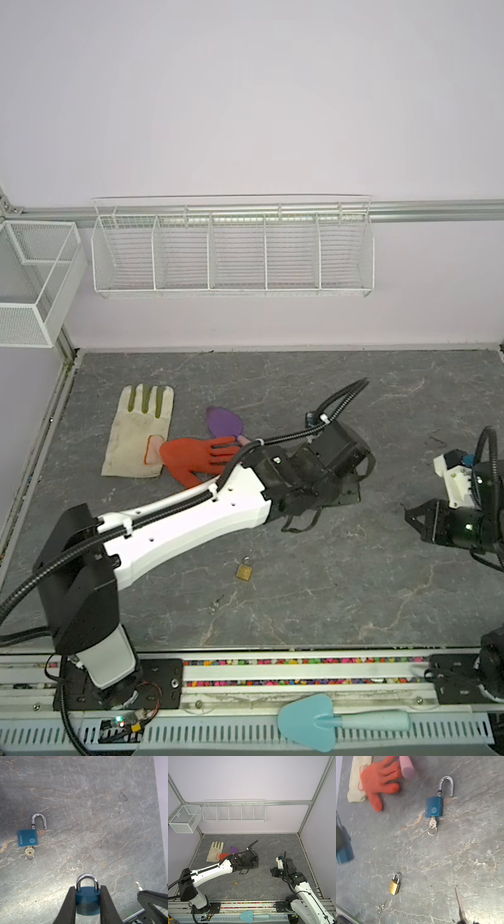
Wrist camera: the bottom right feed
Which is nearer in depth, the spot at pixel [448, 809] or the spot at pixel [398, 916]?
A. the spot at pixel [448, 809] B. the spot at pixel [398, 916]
A. the spot at pixel [448, 809]
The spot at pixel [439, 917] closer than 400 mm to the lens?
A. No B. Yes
B. Yes
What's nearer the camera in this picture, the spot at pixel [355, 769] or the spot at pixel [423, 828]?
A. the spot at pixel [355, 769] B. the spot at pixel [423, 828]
B. the spot at pixel [423, 828]
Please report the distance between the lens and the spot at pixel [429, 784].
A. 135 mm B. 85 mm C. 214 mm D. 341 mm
D. 341 mm
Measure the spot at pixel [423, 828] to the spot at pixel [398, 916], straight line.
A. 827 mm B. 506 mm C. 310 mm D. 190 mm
D. 190 mm
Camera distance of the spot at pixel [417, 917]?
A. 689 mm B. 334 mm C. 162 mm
B. 334 mm
